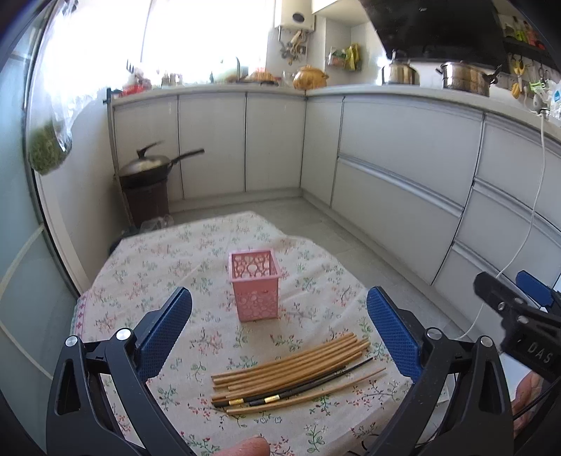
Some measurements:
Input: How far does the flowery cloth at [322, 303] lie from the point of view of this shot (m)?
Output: 0.395 metres
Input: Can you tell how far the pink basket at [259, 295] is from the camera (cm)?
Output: 32.5 centimetres
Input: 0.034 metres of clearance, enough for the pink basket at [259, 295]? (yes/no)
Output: no
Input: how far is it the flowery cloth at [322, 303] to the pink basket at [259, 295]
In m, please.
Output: 0.138 metres
